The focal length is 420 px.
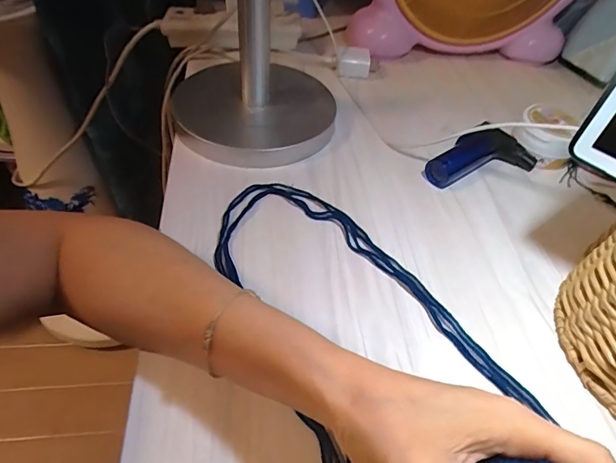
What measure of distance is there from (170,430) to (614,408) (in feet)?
0.919

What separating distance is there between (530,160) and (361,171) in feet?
0.606

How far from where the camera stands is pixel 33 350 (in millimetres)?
1097

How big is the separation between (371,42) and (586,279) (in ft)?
1.410

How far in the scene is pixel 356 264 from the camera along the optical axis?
340mm

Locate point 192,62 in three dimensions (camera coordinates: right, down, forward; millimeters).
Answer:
(-160, -233, 576)

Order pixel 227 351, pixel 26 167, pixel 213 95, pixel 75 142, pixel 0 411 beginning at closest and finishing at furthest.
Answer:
pixel 227 351 < pixel 213 95 < pixel 75 142 < pixel 26 167 < pixel 0 411

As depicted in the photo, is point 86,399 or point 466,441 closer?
point 466,441

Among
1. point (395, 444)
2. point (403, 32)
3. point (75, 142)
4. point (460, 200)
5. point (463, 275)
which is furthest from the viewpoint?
point (75, 142)

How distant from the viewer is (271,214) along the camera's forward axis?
0.371m

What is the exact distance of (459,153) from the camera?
1.381 feet

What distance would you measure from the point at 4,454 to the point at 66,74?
2.870 ft

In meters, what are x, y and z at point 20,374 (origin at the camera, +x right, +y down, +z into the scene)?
(-0.720, 0.357, 1.048)

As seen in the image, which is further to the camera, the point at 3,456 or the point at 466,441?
the point at 3,456

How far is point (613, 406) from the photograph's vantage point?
0.272m

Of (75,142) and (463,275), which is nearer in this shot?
(463,275)

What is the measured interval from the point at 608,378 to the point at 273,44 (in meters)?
0.525

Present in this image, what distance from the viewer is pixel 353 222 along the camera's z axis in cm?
36.9

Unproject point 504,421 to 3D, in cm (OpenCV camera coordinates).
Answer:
(8.0, 7.7, 17.0)

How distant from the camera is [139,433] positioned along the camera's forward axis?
24.2cm

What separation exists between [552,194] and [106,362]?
42.51 inches

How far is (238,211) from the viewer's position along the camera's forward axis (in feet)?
1.209

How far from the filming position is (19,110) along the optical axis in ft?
2.454
